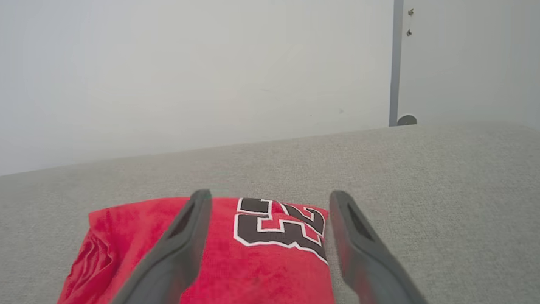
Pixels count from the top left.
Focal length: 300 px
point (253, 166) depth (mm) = 407
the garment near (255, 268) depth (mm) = 196
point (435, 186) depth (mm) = 318
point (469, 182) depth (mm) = 317
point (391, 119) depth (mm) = 664
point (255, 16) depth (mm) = 560
